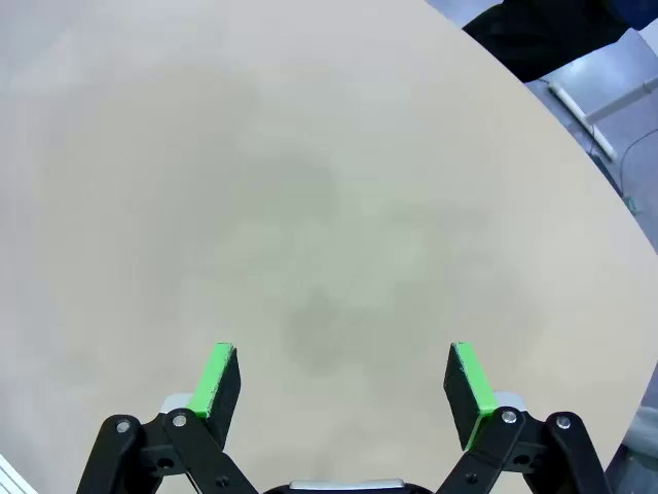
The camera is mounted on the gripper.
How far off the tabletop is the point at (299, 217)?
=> 0.0 cm
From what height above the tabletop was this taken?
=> 26.2 cm
